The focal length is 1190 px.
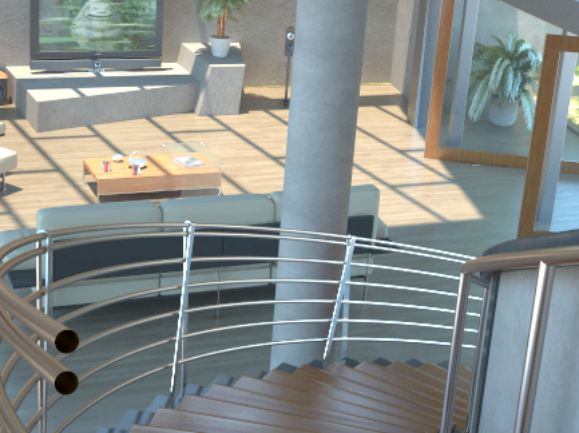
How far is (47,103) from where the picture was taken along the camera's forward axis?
12991 mm

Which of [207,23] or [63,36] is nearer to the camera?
[63,36]

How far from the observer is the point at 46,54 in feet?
45.7

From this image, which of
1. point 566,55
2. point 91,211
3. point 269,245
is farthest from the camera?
point 566,55

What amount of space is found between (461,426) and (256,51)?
10.2 metres

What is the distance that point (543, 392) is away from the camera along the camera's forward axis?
2993 mm

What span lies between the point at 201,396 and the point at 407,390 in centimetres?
176

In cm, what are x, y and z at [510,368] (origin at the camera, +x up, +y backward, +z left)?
(-43, -334, -62)

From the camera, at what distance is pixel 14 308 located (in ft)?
4.12

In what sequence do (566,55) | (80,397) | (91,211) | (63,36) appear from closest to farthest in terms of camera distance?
1. (80,397)
2. (91,211)
3. (566,55)
4. (63,36)

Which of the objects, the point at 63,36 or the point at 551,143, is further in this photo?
the point at 63,36

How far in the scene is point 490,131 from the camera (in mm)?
13013

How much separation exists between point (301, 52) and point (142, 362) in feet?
9.66

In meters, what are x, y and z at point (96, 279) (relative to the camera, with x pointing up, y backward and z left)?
(-0.45, -8.61, 1.38)

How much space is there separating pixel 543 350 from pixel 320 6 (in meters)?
3.52

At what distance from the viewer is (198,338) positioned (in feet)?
28.6

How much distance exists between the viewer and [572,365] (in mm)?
2788

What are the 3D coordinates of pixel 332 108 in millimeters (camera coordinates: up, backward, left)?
(580, -6367, -231)

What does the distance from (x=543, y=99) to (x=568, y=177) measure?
785mm

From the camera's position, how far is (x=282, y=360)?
22.8ft

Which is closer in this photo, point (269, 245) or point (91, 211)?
point (91, 211)

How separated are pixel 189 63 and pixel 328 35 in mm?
8560

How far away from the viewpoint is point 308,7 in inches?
245
